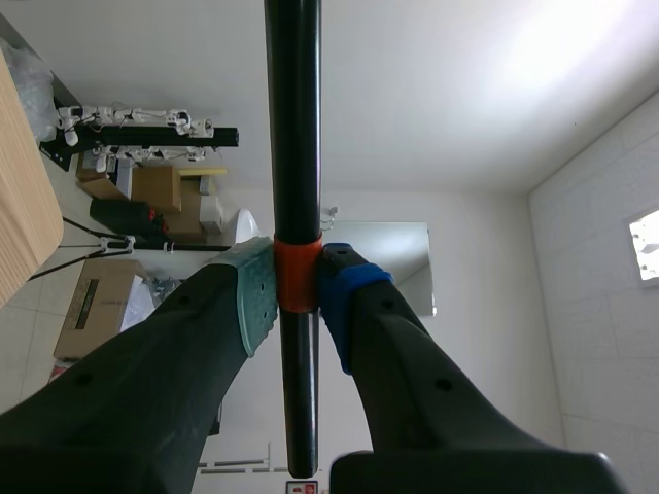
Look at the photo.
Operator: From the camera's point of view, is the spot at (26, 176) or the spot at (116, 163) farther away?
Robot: the spot at (116, 163)
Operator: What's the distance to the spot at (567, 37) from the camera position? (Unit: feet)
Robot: 4.5 feet
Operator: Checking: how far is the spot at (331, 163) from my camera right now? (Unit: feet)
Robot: 7.5 feet
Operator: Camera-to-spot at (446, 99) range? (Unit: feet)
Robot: 5.6 feet
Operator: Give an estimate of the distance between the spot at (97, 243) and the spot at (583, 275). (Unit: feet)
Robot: 8.3 feet
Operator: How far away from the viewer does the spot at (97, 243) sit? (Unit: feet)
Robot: 6.7 feet
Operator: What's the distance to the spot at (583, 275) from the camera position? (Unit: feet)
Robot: 6.9 feet
